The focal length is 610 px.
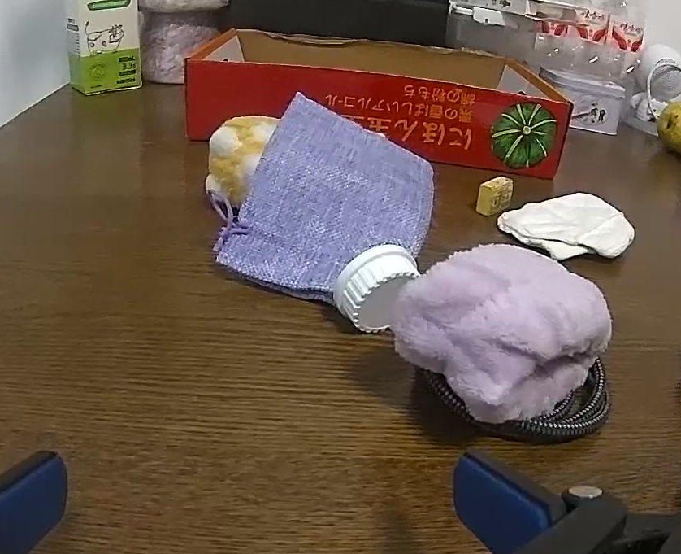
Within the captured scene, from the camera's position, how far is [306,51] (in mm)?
670

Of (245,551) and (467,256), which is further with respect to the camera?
(467,256)

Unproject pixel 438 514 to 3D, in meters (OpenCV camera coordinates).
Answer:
(0.035, 0.079, 0.192)

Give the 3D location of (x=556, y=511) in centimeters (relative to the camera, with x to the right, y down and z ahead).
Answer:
(4.0, 4.1, 10.0)

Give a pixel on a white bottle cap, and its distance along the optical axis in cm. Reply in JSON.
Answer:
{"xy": [375, 286], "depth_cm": 25.6}

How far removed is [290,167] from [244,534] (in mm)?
194

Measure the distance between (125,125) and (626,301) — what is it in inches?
17.83

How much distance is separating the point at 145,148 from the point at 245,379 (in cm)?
30.3

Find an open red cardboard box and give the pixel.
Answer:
[379,124]

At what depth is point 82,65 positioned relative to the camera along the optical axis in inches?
24.26

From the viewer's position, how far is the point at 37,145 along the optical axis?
1.562ft

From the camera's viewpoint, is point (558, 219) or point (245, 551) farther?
point (558, 219)

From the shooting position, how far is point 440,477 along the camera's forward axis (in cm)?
20.6

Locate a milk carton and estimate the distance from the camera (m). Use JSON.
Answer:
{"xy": [100, 2], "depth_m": 0.592}

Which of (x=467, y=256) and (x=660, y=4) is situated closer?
(x=467, y=256)

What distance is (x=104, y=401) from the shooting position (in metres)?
0.220

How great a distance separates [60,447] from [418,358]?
132mm

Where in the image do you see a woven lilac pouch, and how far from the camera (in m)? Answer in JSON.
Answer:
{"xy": [330, 205], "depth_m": 0.314}

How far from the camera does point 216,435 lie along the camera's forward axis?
0.696ft

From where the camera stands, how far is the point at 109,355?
245mm

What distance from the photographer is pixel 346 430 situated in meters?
0.223
